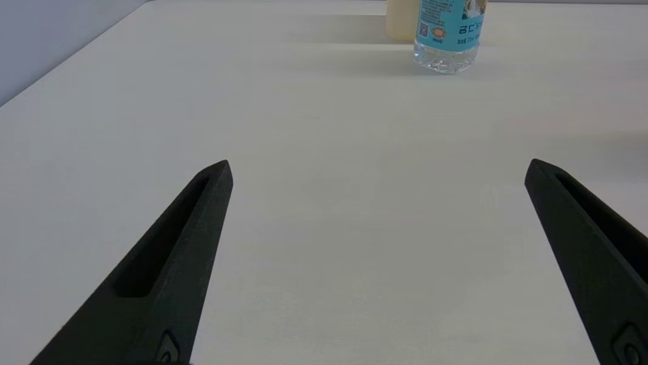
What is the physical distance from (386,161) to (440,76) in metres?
0.155

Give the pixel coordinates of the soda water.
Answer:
[451, 22]

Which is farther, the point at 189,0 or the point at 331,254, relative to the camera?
the point at 189,0

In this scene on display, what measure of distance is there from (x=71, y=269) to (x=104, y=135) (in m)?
0.139

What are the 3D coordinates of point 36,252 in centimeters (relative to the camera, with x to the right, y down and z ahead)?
(-16.4, 4.0, 23.4)

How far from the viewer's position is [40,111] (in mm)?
362

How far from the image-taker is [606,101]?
33.8 cm

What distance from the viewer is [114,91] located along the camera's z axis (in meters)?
0.386

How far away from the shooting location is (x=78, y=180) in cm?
28.4

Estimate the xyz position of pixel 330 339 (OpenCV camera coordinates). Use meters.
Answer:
(0.003, 0.074, 0.182)

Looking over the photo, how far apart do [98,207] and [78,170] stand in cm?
5.0

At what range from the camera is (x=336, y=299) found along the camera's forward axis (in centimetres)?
19.8

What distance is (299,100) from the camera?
35.9 cm

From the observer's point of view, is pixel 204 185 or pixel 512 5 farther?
pixel 512 5

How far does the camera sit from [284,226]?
0.786ft

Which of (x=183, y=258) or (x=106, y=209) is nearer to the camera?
(x=183, y=258)

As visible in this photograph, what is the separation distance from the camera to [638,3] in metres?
0.549

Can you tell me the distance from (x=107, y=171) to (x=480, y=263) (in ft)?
0.851
